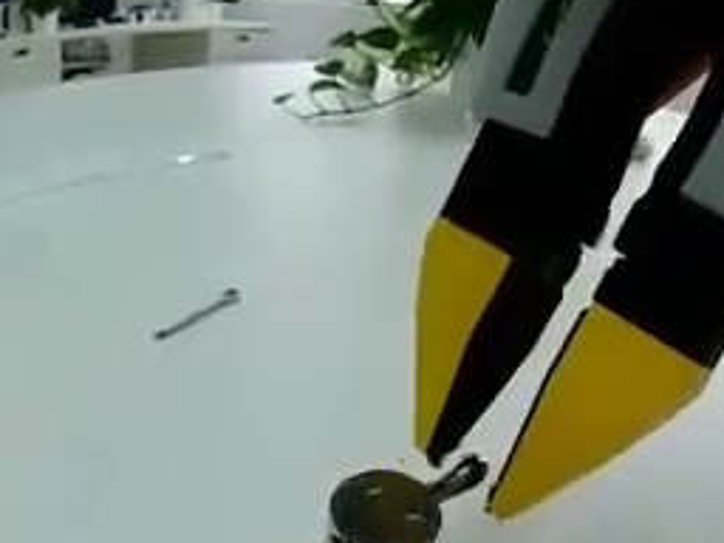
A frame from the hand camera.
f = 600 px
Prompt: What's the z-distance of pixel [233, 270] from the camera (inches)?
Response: 12 in

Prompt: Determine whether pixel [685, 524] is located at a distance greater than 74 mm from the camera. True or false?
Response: true

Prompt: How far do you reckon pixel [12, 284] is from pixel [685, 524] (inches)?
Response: 13 in

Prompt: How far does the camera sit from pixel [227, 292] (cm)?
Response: 29 cm

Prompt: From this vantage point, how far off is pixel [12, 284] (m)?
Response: 0.28 m

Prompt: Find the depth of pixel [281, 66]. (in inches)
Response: 46 in

